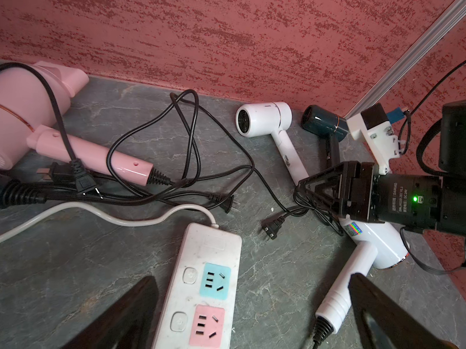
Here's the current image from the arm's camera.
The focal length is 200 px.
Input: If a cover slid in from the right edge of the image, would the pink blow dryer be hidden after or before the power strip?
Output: after
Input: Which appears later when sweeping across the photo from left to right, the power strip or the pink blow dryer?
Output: the power strip
